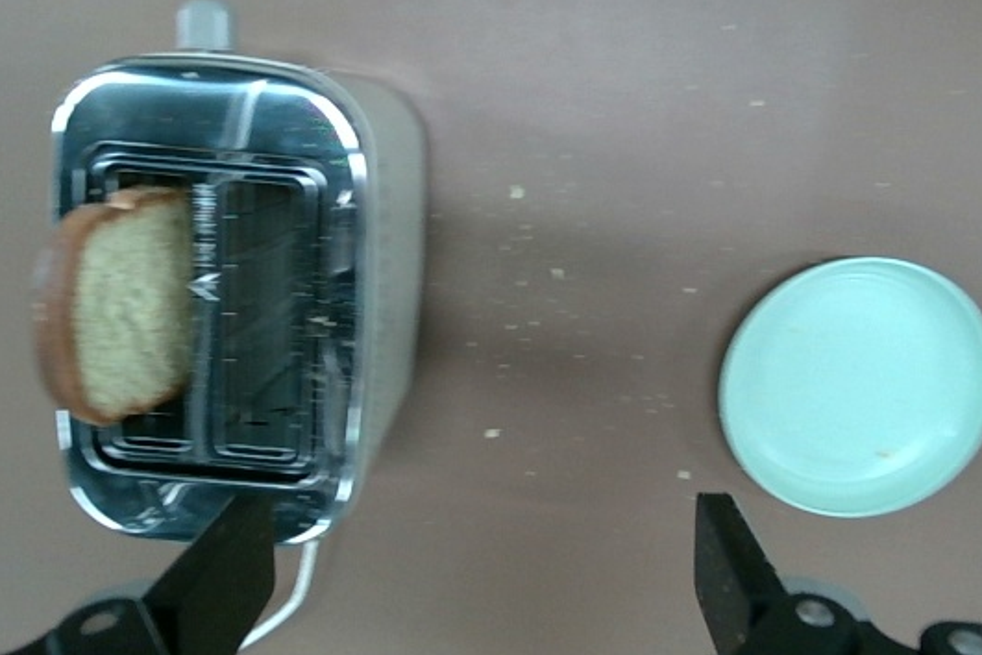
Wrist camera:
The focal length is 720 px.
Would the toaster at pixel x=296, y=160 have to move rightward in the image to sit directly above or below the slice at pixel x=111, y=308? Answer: No.
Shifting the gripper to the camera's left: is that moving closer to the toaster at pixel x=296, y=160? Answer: Yes.
